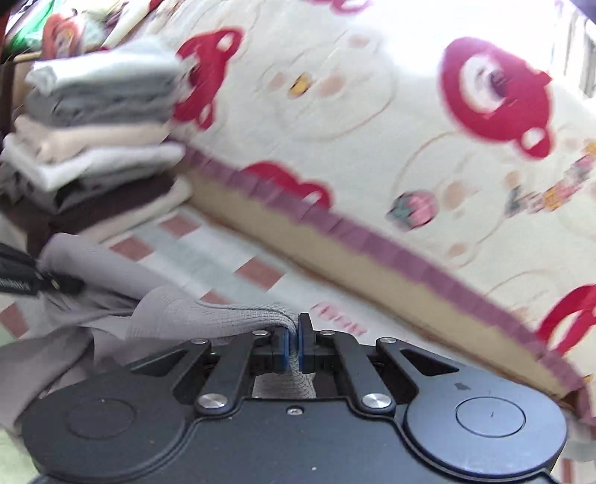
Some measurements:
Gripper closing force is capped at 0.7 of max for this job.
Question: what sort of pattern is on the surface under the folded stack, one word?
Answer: Checked

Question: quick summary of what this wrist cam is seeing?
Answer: A dark gripper is holding a piece of grey fabric, with a stack of folded cloth on the left and a bear-print fabric behind.

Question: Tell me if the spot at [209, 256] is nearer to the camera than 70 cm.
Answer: Yes.

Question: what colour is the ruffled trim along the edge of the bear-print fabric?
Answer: Purple

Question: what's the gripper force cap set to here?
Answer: It's capped at 0.7 of max.

